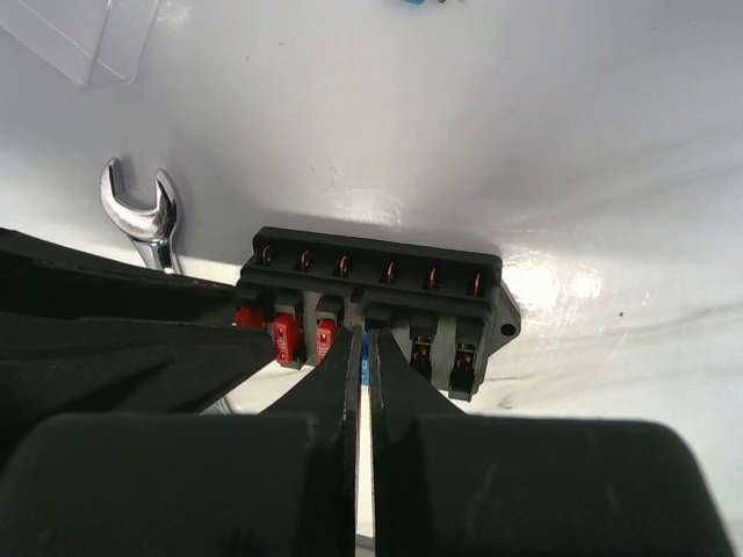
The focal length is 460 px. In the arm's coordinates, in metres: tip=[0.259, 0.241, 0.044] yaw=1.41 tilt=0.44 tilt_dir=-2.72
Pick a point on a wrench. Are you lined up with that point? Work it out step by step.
Wrench: pixel (151, 226)
Where the gripper would land: (366, 319)
Gap right in the picture: about -0.098 m
Gap up in the picture: about 0.017 m
Picture right, in the arm's axes = (cos(yaw), sin(yaw)) = (cos(1.41), sin(1.41)) = (0.160, 0.987)
Picture up, in the arm's axes = (-sin(yaw), cos(yaw)) = (-0.987, 0.160)
Move = gap right * picture right + gap up * picture up = -0.098 * (0.160, 0.987) + 0.017 * (-0.987, 0.160) = (-0.032, -0.094) m
New position = tip + move = (0.259, 0.241) + (-0.032, -0.094) = (0.227, 0.147) m
Length of the move = sqrt((-0.032)^2 + (-0.094)^2) = 0.099 m
Lined up (within 0.02 m)? 0.099 >= 0.02, so no
